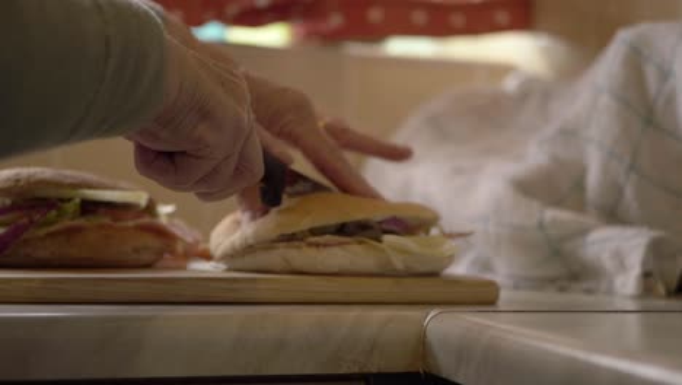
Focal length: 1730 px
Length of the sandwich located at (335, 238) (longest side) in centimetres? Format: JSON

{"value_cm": 15.6}

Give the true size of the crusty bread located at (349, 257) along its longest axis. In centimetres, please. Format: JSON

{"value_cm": 14.9}

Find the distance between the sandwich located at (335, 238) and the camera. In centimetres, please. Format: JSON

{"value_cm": 110.6}

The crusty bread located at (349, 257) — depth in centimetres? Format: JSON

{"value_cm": 110.1}

